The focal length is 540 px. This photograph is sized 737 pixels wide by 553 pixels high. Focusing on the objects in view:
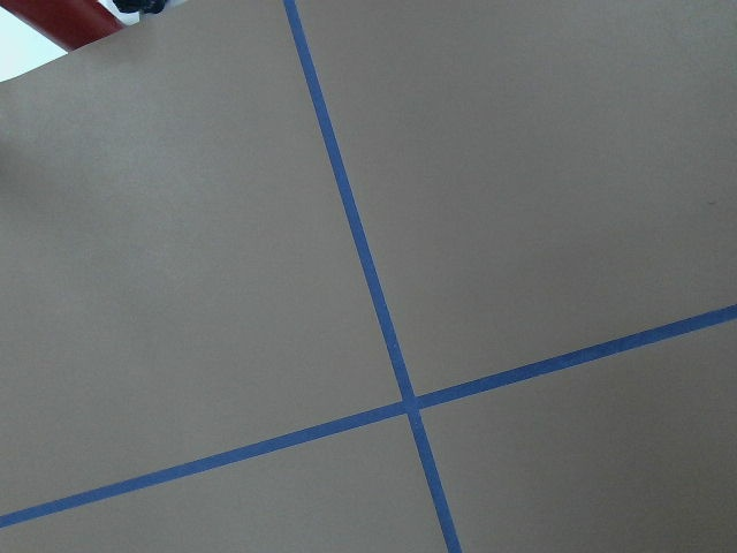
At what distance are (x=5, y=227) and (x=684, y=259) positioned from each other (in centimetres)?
58.8

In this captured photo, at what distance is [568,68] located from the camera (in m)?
0.422

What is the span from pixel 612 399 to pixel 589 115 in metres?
0.217

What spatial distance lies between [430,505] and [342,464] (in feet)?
0.245

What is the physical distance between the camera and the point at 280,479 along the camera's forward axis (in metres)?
0.438

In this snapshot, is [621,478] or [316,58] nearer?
[621,478]

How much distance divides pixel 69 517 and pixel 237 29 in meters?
0.457

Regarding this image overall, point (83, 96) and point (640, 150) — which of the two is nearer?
point (640, 150)

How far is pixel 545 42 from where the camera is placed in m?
0.427

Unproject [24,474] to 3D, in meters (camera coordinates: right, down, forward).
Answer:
(-0.310, 0.175, 0.480)

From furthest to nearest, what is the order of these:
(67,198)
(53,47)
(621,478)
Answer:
1. (53,47)
2. (67,198)
3. (621,478)

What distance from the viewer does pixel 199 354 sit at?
0.459 meters

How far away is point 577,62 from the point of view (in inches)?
16.59

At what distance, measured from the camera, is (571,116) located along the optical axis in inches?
16.48

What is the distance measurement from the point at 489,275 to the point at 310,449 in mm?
201

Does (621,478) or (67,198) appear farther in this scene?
(67,198)

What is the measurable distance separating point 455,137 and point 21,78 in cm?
42.2

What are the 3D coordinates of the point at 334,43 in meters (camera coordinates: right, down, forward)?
(-0.030, -0.203, 0.460)

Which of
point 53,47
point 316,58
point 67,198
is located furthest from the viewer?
point 53,47

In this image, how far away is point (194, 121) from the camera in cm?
47.8

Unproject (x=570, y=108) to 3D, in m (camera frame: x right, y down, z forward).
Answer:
(0.158, -0.134, 0.419)

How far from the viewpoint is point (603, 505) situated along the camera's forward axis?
1.288 ft

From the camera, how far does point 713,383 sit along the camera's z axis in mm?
386
